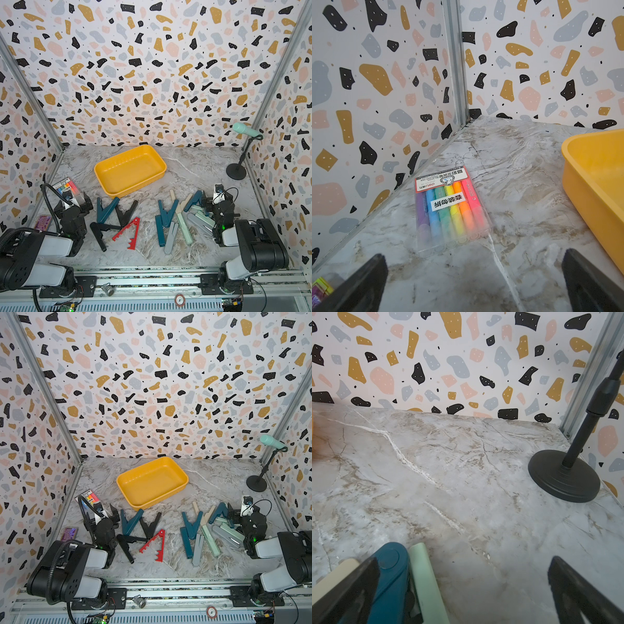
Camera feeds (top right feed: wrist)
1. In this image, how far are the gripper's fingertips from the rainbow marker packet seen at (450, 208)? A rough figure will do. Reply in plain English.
Close to 156 millimeters.
